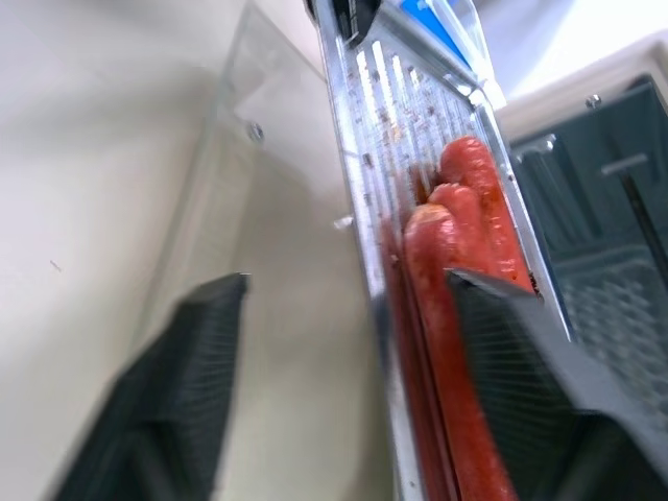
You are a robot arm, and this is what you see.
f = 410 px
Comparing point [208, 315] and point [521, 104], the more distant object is point [521, 104].
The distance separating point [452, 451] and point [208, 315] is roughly 0.071 m.
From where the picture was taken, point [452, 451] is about 0.103 m away.
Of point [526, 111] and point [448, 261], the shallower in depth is point [448, 261].
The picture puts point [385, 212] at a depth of 0.137 m.
